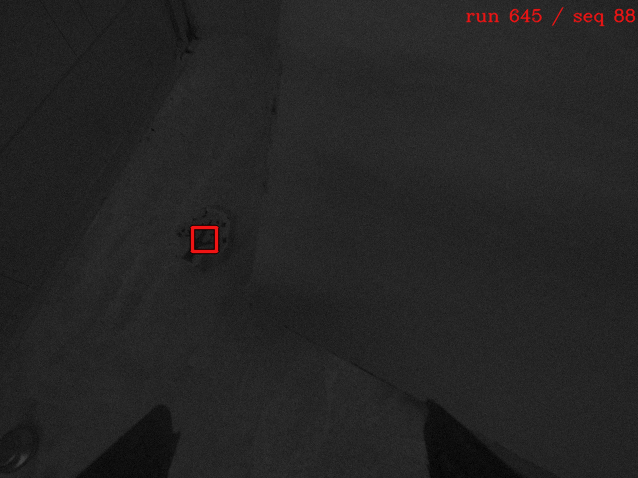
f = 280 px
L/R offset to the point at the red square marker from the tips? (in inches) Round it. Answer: Left: 3 inches.
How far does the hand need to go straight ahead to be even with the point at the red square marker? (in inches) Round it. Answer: 6 inches.
